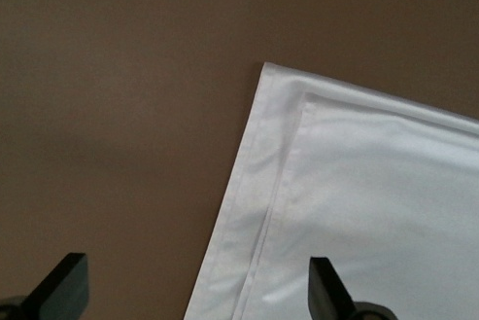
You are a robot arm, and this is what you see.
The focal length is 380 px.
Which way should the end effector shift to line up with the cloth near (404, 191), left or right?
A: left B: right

B

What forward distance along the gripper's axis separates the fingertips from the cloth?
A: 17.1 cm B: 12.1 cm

A

